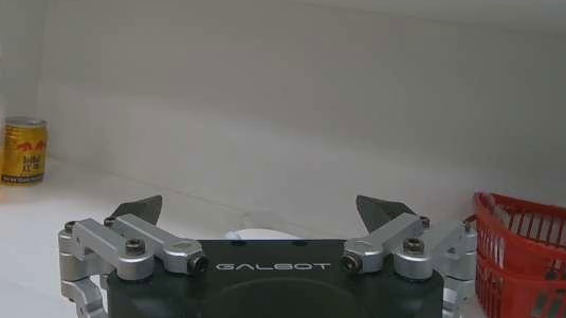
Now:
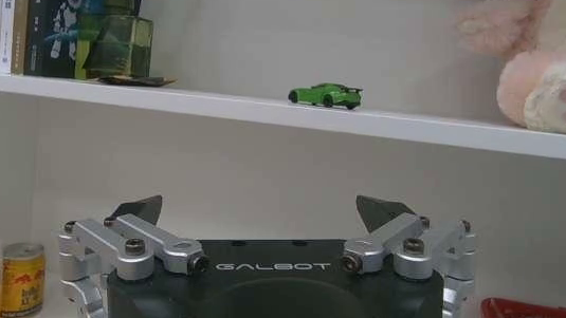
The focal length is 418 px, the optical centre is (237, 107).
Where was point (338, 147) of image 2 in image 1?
[344, 39]
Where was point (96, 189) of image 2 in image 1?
[100, 78]
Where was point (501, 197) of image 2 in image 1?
[506, 94]
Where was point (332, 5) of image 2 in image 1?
out of view
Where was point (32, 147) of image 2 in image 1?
[39, 33]
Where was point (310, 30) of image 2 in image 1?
out of view
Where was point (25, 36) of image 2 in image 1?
out of view
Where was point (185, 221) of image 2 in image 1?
[186, 111]
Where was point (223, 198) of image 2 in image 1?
[226, 89]
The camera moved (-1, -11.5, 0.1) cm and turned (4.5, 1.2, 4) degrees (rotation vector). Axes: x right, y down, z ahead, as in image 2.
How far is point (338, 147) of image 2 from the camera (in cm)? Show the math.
Same point in image 1: (344, 39)
Lens distortion: small
Without the rotation = (344, 39) rotated by (-4.5, -1.2, -4) degrees = (330, 66)
Disparity in y = 66 - 147 = -81 px
Pixels from centre = 66 - 107 = -41 px
Depth = (focal length * move down - pixels from centre * move ahead) / disparity = (418 * (-11.5) - (-41) * 0.1) / (-81) = (-4807 - (-4.1)) / (-81) = -4802.9 / (-81) = 59.3 cm
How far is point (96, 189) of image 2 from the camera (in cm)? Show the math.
Same point in image 1: (100, 78)
Lens distortion: small
Without the rotation = (100, 78) rotated by (-4.5, -1.2, -4) degrees = (90, 121)
Disparity in y = 121 - 189 = -68 px
Pixels from centre = 121 - 107 = 14 px
Depth = (focal length * move down - pixels from centre * move ahead) / disparity = (418 * (-11.5) - 14 * 0.1) / (-68) = (-4807 - 1.4) / (-68) = -4808.4 / (-68) = 70.7 cm
